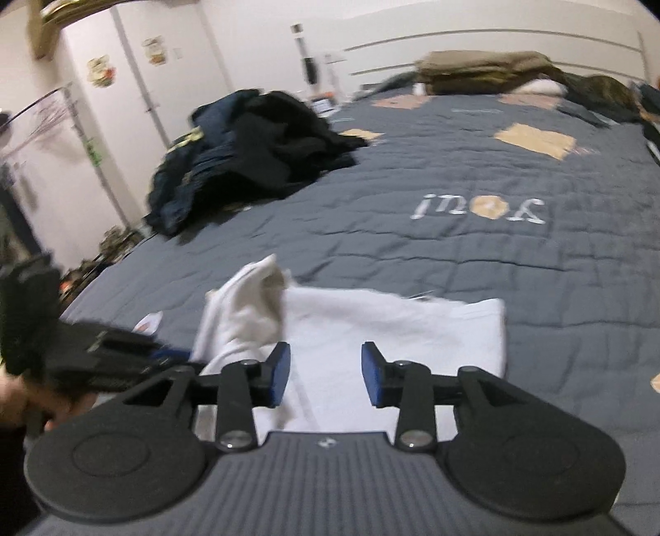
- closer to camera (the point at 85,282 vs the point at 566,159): the point at 566,159
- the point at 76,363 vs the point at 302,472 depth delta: 4.2 in
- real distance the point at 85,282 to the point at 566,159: 98.2 in
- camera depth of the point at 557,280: 10.8 in
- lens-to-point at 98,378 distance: 6.1 in
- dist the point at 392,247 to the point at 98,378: 14.1 in
